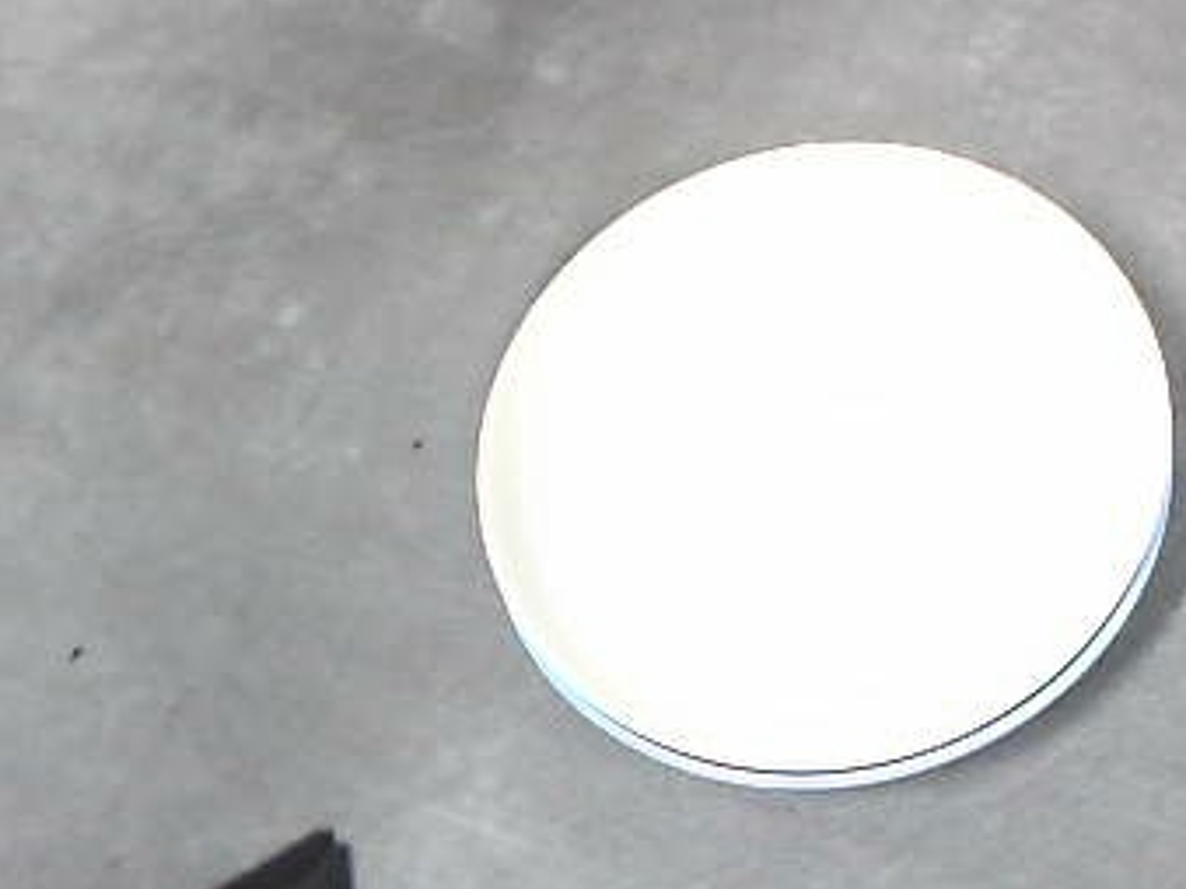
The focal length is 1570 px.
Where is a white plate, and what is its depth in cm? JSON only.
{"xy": [823, 442], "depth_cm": 48.2}
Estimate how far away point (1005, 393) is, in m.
0.479
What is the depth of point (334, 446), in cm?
51.6
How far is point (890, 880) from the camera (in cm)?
41.8
